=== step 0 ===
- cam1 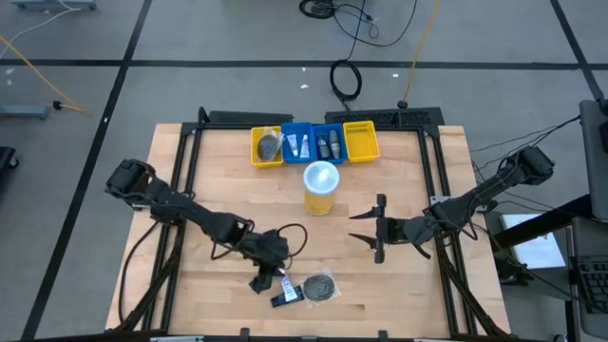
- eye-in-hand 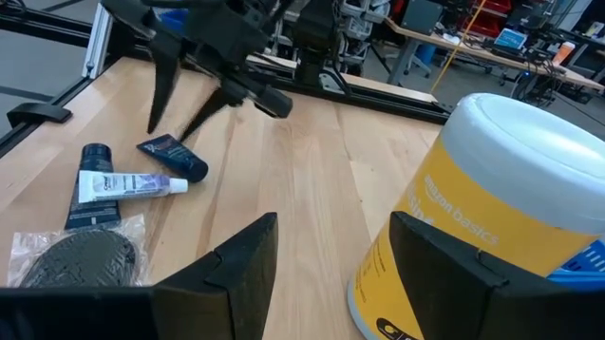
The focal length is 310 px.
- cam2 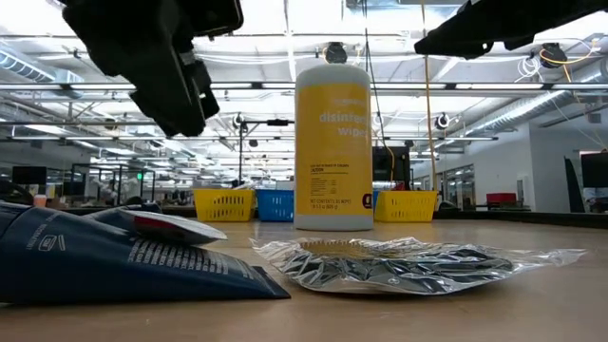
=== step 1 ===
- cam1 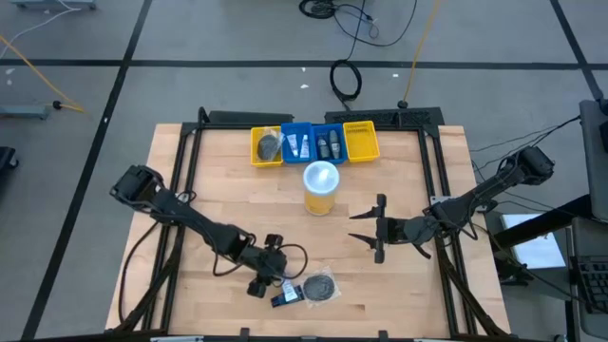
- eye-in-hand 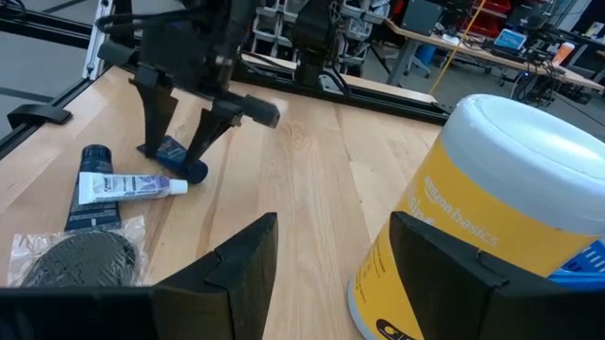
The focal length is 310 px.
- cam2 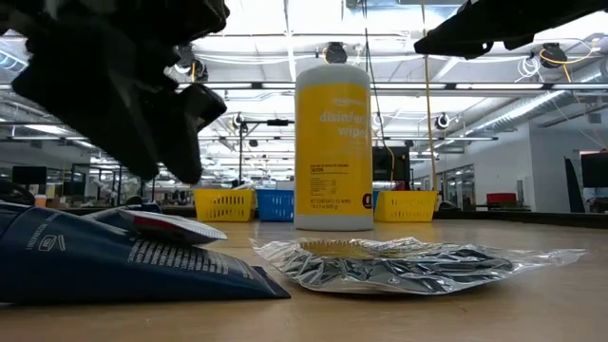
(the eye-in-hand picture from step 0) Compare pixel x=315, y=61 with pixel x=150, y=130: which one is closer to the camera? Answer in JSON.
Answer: {"answer": "pixel x=150, y=130"}
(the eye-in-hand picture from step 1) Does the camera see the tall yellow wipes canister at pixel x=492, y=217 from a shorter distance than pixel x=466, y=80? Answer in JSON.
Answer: {"answer": true}
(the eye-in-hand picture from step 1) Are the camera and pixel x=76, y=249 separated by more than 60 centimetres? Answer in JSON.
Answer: {"answer": false}
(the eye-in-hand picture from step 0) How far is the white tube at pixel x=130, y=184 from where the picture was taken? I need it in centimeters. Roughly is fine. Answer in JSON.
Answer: {"answer_cm": 32}
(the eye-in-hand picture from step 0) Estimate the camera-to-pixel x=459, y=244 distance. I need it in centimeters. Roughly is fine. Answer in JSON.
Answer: {"answer_cm": 8}
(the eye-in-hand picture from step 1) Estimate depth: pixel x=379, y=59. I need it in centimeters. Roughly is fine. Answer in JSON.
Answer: {"answer_cm": 357}
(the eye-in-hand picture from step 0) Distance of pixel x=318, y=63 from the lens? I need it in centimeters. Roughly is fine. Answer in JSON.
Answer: {"answer_cm": 62}
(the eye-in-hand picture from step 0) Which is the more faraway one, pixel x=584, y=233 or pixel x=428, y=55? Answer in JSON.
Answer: {"answer": "pixel x=428, y=55"}
